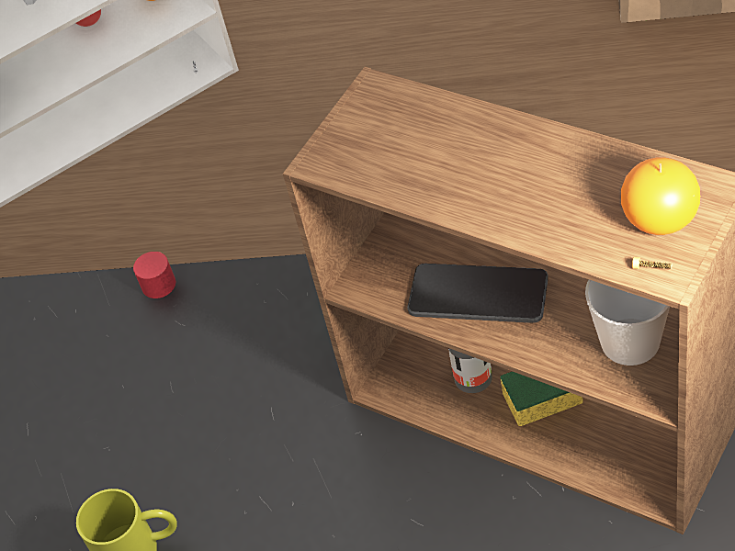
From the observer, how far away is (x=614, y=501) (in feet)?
5.782

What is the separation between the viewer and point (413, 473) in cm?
184.0

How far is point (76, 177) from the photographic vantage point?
336.8 cm

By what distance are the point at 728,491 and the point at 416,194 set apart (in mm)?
551

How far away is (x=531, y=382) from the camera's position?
1.840 metres

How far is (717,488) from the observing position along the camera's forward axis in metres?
1.762

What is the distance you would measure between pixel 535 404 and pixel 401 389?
7.30 inches

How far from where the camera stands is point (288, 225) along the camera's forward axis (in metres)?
3.175

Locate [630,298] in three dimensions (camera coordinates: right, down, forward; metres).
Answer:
(0.291, 0.026, 1.639)

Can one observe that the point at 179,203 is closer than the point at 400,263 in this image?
No

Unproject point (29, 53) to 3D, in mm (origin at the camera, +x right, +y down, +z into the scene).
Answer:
(-770, -506, 3378)

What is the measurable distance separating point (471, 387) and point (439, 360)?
0.071 metres

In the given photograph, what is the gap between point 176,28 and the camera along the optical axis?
132.03 inches

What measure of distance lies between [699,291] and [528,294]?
1.008ft

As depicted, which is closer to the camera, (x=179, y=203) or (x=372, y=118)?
(x=372, y=118)

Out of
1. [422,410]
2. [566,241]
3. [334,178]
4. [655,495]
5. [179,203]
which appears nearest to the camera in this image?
[566,241]

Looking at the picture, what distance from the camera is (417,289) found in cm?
172.7
